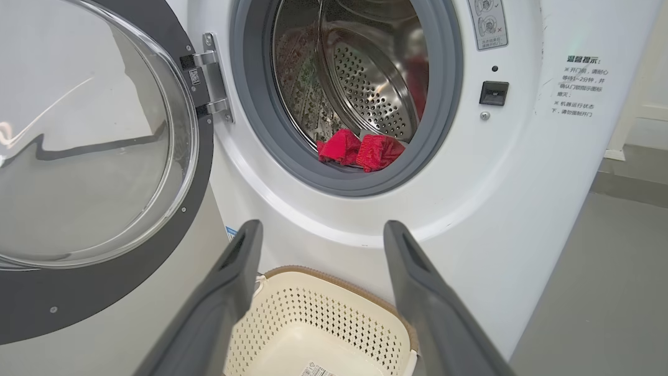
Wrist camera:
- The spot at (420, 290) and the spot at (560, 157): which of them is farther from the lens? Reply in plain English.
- The spot at (560, 157) is the more distant one.
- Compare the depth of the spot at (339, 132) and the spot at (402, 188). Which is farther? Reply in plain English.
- The spot at (339, 132) is farther.
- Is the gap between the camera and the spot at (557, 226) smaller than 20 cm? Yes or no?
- no
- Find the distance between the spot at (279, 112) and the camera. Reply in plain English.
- It's about 53.8 cm away.
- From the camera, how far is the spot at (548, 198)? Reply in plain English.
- I'd estimate 30.0 cm.
